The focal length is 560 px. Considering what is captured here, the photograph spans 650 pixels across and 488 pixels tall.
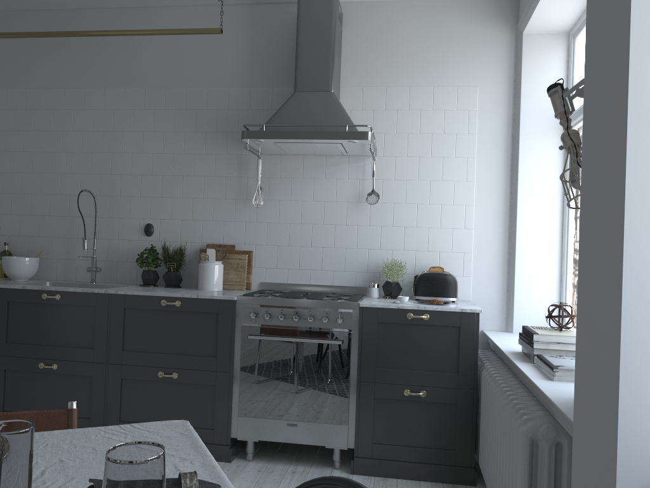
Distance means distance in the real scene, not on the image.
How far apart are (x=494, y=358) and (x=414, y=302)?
0.60 metres

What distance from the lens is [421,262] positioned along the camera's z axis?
157 inches

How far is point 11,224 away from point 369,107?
2.94 meters

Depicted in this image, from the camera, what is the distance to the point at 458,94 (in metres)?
3.96

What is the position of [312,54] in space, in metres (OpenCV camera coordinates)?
(-0.08, -1.28, 3.80)

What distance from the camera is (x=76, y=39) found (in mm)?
4399

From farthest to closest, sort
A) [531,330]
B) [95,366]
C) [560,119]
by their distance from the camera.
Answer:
1. [95,366]
2. [531,330]
3. [560,119]

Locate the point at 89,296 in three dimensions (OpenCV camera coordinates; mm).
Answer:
(-1541, 342, 3680)

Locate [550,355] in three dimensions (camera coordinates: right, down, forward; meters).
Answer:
(1.07, 0.53, 2.66)

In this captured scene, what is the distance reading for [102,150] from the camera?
435 centimetres

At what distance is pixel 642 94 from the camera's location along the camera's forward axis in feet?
4.39

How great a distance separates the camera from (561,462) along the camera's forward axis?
7.35ft

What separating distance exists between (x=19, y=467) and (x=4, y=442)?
0.02m

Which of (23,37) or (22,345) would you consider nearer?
(22,345)

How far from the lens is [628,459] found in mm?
1325

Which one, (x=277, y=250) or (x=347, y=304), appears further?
(x=277, y=250)

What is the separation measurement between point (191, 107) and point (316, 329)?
78.3 inches

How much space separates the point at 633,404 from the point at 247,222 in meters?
3.17

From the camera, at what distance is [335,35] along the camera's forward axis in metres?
3.79

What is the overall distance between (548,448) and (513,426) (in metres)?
0.19

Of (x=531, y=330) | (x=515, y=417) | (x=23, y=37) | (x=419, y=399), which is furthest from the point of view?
(x=23, y=37)

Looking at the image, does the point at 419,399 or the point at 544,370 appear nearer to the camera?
the point at 544,370

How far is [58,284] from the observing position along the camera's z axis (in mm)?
4195
